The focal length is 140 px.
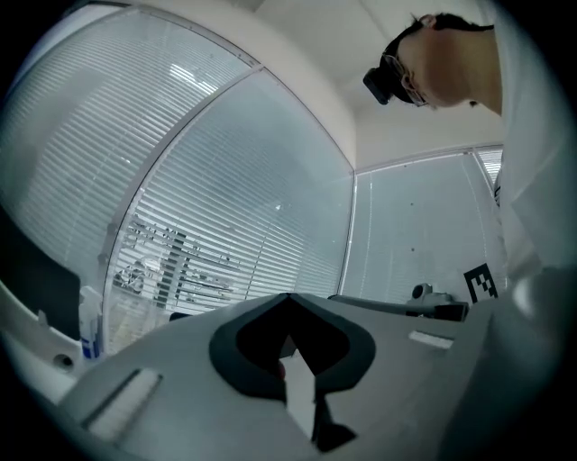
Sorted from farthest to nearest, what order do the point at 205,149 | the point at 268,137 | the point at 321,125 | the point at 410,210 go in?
1. the point at 321,125
2. the point at 410,210
3. the point at 268,137
4. the point at 205,149

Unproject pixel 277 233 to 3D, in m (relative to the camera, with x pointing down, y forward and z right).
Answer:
(0.023, 0.611, -0.055)

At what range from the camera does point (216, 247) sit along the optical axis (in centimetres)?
43.6

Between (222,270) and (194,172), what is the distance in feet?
1.162

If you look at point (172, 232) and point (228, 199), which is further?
point (228, 199)

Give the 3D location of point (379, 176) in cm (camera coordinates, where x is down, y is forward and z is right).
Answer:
(-47.4, 106.9, 82.0)

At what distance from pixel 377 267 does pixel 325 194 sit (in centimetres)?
63.2

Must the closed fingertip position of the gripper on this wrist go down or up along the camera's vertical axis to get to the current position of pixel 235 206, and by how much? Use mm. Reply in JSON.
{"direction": "up", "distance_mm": 136}

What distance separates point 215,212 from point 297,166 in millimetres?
505

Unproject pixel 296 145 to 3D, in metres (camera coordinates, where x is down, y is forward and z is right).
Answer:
(-0.481, 0.712, 0.039)

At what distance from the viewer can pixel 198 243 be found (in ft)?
1.302

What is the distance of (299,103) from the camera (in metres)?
0.756

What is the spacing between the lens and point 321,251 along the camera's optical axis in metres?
0.825

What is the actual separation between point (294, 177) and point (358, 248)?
2.425 ft

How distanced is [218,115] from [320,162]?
26.17 inches

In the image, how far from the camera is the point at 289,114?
2.265 feet

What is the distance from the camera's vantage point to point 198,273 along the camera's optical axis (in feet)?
1.275

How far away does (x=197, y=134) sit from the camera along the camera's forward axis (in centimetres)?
37.9

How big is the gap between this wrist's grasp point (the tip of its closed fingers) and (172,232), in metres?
0.435

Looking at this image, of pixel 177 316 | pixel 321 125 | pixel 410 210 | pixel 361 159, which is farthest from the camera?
pixel 361 159

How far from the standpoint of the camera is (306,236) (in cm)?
74.1

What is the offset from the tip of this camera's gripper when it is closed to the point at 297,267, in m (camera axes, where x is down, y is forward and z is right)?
(0.152, 0.580, 0.037)

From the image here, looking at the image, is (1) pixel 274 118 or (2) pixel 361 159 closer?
(1) pixel 274 118

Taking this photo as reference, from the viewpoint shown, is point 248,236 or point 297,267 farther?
point 297,267

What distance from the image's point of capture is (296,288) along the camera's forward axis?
0.677 m

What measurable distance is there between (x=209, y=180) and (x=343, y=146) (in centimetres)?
122.1

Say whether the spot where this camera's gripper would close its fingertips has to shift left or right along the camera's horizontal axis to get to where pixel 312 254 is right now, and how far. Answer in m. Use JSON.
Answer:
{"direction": "right", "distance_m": 0.125}
